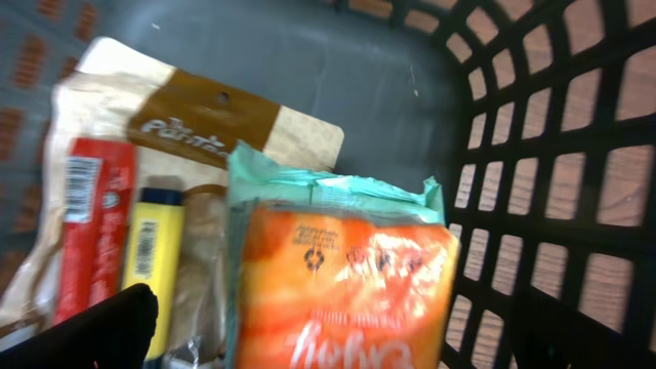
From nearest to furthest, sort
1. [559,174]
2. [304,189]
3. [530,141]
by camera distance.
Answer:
[304,189] < [559,174] < [530,141]

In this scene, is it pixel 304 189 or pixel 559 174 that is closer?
pixel 304 189

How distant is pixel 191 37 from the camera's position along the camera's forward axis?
20.9 centimetres

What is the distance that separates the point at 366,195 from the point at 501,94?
0.122 m

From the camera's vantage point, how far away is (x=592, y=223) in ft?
0.377

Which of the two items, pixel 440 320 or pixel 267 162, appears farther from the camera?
pixel 267 162

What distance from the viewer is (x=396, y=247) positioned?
8.2 cm

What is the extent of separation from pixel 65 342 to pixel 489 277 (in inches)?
6.33

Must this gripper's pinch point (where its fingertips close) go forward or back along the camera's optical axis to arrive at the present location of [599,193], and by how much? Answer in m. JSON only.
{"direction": "forward", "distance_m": 0.020}

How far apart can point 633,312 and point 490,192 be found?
8.5 centimetres

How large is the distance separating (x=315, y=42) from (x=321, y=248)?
0.175 metres

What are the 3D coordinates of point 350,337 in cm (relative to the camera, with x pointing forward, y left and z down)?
(8.0, -0.5, 3.6)

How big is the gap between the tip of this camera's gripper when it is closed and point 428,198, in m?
0.049

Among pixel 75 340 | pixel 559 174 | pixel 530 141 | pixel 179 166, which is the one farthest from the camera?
pixel 179 166

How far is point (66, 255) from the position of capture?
0.162 meters

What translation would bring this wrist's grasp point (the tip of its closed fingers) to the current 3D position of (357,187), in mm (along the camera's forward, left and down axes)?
(13, -10, -33)

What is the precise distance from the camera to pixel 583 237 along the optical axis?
117 mm

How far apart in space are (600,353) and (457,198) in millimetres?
146

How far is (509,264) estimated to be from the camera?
0.148 meters

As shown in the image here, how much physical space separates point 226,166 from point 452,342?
151 millimetres

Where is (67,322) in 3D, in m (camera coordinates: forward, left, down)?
(0.071, 0.056, 0.029)

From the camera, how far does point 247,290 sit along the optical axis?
8.0cm

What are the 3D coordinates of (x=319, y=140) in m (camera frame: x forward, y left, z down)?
(0.213, 0.006, -0.028)

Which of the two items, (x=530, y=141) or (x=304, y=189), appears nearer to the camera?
(x=304, y=189)

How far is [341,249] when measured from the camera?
0.263 ft

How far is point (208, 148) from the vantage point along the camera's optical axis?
7.14 inches

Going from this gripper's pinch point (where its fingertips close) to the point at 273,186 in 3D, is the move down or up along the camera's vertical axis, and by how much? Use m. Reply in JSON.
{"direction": "up", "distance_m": 0.034}
